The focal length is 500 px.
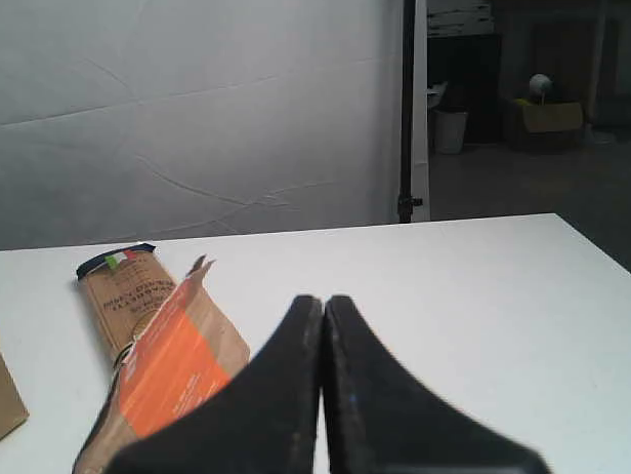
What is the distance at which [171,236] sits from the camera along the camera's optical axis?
100.0 centimetres

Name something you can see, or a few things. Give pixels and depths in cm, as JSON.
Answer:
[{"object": "brown pouch", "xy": [167, 374], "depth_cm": 21.6}]

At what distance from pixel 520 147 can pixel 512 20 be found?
96.9 cm

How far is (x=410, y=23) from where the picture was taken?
807mm

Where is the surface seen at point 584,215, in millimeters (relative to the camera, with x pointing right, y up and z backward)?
(1308, 104, -2477)

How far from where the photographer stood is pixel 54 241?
3.265ft

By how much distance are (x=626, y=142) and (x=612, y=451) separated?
373.1 cm

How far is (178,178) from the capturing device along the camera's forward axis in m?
0.950

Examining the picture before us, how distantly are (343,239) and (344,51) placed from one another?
1.220ft

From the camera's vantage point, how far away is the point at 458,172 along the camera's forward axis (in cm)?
313.2

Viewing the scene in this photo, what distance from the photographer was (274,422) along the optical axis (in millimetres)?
65

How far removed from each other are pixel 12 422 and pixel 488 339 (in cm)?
39.6

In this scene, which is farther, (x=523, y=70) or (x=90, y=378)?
(x=523, y=70)

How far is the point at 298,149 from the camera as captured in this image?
0.937 m

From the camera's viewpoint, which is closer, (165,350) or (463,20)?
(165,350)

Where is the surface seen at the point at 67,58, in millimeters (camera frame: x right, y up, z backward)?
(-421, 302, -853)

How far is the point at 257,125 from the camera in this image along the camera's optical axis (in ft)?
3.004

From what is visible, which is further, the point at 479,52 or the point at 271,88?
the point at 479,52
